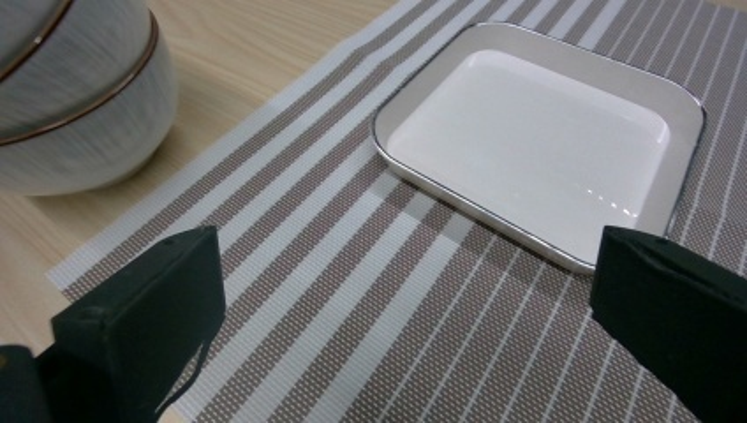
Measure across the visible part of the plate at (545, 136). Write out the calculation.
True size: about 15.3 cm
Edges: (396, 93), (677, 195)
Size in pixels = sqrt((677 - 396)^2 + (195 - 93)^2) = 299 px
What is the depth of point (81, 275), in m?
0.179
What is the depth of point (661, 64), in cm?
26.6
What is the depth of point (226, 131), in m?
0.231
